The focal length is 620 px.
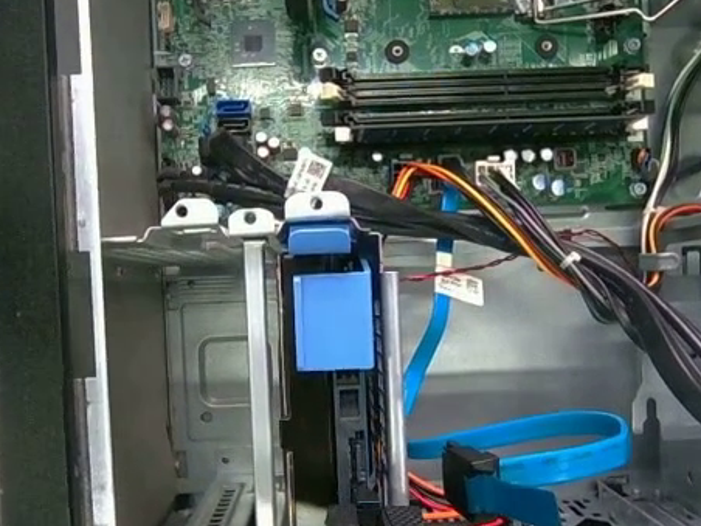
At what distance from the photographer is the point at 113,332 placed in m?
0.222

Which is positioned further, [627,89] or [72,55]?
[627,89]

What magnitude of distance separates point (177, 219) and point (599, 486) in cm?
26.5

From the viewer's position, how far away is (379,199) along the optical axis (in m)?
0.242

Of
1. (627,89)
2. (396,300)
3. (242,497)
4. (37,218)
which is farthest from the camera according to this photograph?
(627,89)

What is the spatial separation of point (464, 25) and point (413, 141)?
67 millimetres

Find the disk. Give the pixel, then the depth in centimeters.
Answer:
(331, 368), 16.5 centimeters

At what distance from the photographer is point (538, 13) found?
31.4cm

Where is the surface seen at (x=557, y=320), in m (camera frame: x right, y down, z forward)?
(0.110, 0.031, 0.330)

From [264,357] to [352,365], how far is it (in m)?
0.024

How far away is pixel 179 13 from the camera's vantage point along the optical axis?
0.309 meters

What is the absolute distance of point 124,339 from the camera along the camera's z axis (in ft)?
0.774

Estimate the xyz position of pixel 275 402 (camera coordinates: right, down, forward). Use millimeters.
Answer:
(-21, 39, 170)

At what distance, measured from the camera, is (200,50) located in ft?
1.012

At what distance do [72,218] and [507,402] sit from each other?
0.811 feet

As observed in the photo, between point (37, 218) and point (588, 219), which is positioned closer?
point (37, 218)

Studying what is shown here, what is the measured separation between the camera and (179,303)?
0.315m

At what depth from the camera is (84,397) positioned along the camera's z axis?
0.497 ft
